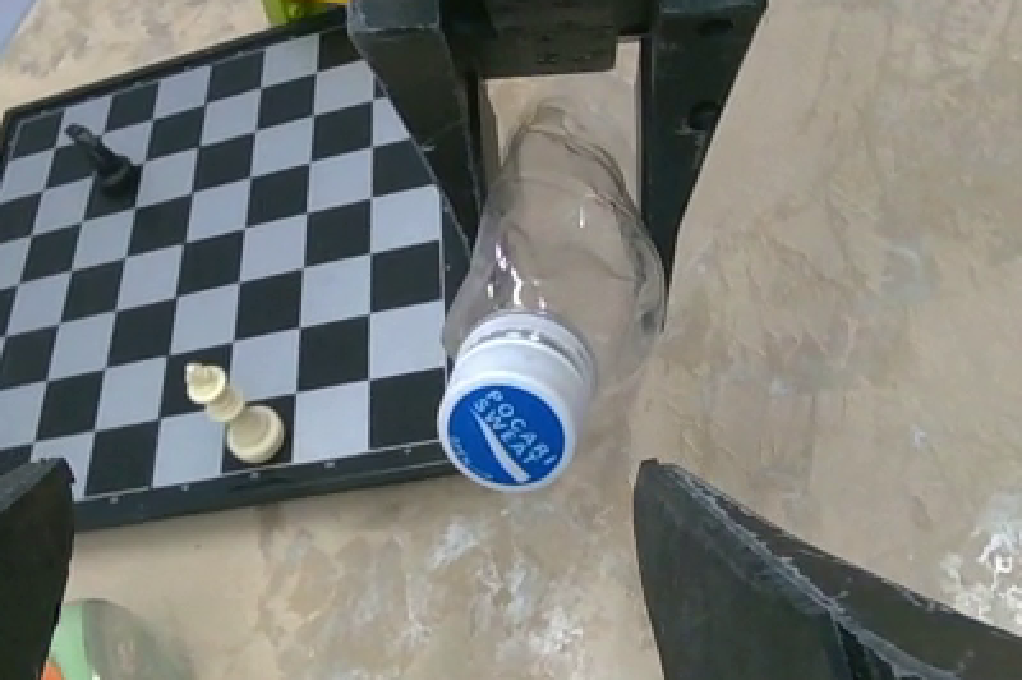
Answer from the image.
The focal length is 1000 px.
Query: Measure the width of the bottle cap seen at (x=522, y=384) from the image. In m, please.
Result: I'd estimate 0.028 metres.
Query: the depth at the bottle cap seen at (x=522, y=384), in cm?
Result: 19.9 centimetres, roughly.
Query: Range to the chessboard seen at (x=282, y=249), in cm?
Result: Roughly 50.6 centimetres.
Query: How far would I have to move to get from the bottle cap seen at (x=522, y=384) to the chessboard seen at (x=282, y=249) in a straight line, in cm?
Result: About 32.2 centimetres.
